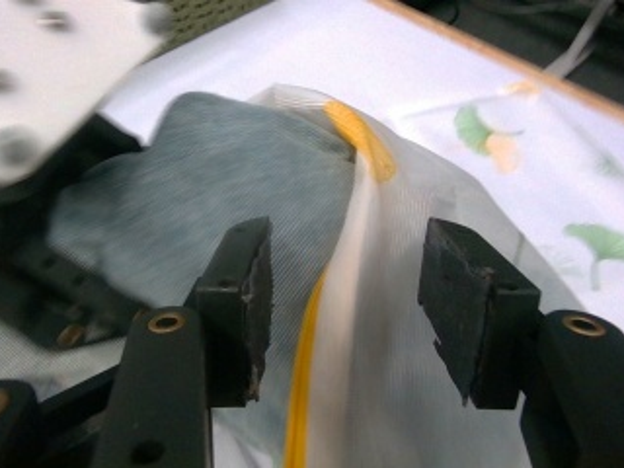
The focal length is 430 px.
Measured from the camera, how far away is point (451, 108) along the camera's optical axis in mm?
388

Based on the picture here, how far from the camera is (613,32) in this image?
166.9 cm

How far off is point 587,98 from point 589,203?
0.482ft

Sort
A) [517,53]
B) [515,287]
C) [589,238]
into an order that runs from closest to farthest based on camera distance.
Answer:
[515,287] → [589,238] → [517,53]

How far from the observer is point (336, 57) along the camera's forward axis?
42.3 centimetres

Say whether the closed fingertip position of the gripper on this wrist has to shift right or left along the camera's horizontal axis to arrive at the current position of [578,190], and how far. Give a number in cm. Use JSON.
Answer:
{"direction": "right", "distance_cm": 20.5}

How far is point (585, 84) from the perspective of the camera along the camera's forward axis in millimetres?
1488

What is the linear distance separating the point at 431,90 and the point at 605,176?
164 mm

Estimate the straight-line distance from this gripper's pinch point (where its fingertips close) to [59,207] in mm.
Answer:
85

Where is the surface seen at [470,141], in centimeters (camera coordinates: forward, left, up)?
(36.5, -13.6, 7.9)

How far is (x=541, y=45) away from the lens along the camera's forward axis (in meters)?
1.611

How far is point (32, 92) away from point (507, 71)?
1.473 ft

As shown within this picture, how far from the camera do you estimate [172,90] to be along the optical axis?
15.04 inches

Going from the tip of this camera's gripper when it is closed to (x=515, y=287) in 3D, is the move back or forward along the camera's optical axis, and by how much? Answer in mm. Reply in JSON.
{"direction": "back", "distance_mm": 40}

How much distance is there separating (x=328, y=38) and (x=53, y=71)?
1.320ft

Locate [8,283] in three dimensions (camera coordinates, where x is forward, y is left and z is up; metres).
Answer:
(0.097, 0.071, -0.012)

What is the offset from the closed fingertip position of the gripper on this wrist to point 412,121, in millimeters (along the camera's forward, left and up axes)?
(262, -81, 105)

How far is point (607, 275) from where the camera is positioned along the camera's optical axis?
0.295 meters

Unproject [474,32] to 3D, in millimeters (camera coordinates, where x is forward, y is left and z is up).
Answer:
(1647, -632, 785)

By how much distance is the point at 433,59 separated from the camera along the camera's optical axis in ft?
1.413

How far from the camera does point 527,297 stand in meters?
0.071

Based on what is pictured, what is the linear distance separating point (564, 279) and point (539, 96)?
20.3cm

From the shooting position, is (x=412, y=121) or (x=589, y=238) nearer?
(x=589, y=238)

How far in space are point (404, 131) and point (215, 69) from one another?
18.9 cm

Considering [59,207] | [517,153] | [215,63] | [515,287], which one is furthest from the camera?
[215,63]

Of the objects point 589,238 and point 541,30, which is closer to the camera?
point 589,238

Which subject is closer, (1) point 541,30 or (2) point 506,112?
(2) point 506,112
